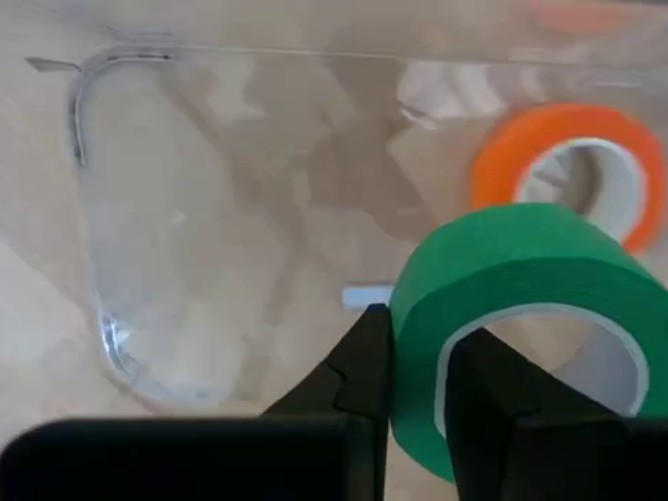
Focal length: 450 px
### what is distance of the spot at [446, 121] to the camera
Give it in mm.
162

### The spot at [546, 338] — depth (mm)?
191

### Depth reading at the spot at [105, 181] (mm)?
176

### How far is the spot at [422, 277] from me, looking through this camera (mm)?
88

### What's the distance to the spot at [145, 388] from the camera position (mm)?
208

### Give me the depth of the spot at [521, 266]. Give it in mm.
76

